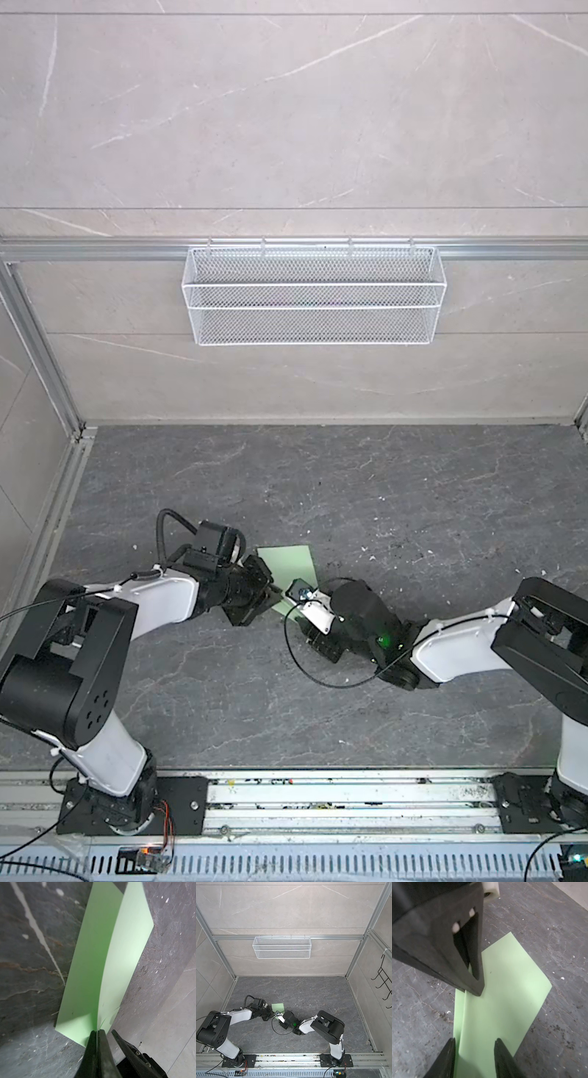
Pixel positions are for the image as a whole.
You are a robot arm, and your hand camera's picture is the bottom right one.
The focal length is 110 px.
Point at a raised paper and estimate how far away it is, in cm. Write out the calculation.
Position in the image: (503, 1004)
Opposite edges: (456, 989), (528, 1030)
Size in the image = √((528 − 456)² + (1030 − 989)²) = 83 px
Physical size ≈ 9.5 cm
Depth = focal length × physical size ÷ size in the image = 110 × 9.5 ÷ 83 = 12.6 cm
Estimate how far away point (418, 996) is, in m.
0.12
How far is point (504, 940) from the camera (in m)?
0.19
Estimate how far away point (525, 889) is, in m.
0.30
